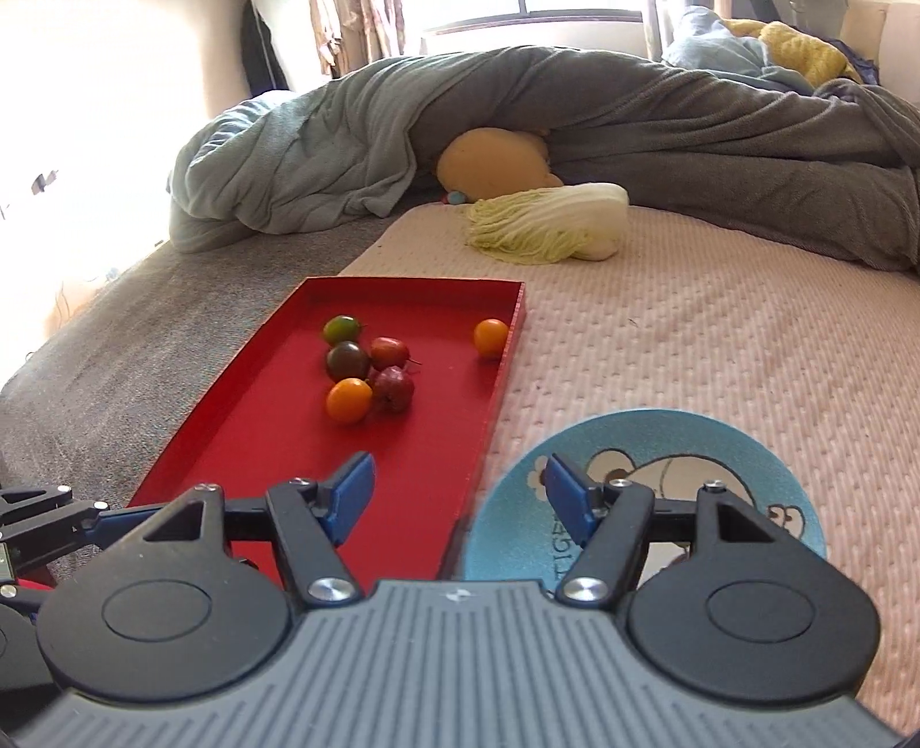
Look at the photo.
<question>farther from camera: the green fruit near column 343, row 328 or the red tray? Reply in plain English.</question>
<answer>The green fruit, by depth.</answer>
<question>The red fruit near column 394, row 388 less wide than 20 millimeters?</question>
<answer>nope</answer>
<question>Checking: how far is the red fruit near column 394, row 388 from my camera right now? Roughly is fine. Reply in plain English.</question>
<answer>I'd estimate 313 millimeters.</answer>
